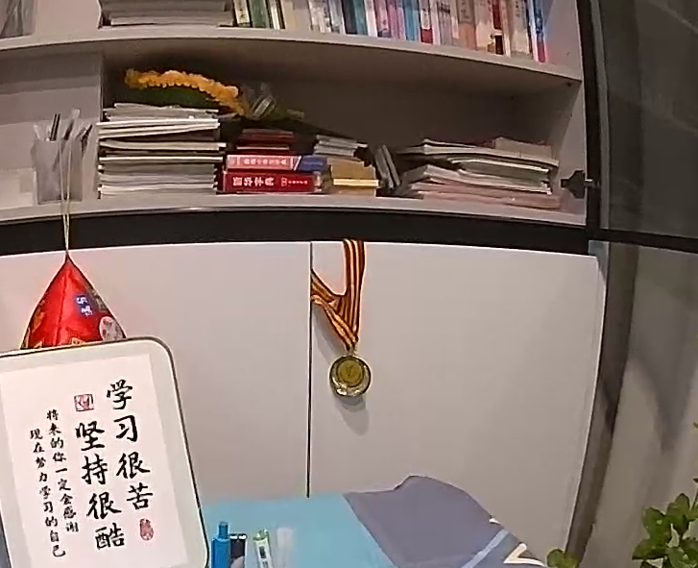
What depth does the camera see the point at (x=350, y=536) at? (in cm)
59.8 centimeters
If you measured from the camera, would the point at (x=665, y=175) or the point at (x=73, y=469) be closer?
The point at (x=73, y=469)
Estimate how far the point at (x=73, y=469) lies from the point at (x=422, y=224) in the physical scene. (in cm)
63.4 centimeters
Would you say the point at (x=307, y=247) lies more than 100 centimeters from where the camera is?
Nope
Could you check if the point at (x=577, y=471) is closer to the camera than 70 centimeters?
Nope
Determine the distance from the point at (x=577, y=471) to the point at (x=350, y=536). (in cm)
62.4 centimeters
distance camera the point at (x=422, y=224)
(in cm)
92.2 centimeters
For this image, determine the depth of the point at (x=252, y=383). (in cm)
84.8 centimeters
